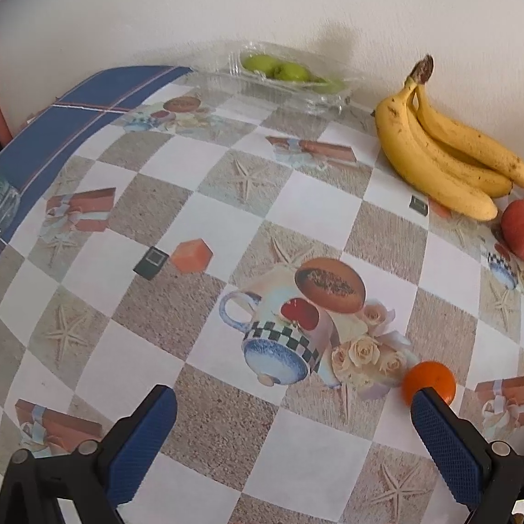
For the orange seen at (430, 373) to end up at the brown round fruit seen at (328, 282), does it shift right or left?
Left
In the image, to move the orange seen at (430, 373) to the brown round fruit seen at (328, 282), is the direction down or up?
Up
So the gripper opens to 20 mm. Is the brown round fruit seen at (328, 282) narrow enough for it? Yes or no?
No
